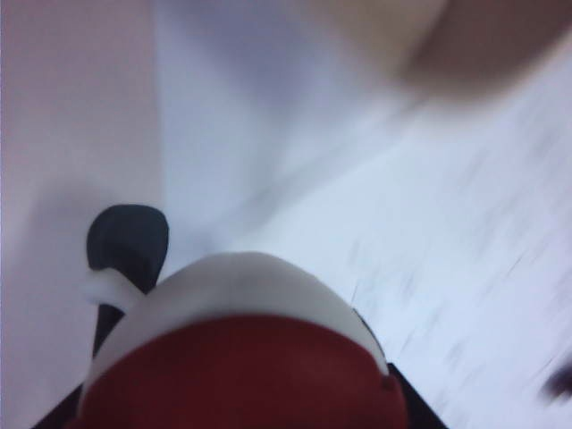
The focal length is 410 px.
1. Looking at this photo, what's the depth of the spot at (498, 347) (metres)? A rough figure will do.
0.21 m
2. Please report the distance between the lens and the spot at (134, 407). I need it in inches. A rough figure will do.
3 in
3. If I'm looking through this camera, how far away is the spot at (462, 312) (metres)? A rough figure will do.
0.20 m
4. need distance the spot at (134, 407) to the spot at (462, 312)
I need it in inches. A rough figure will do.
7 in
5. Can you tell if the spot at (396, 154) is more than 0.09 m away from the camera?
Yes
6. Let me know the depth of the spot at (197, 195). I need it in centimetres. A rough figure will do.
16 cm
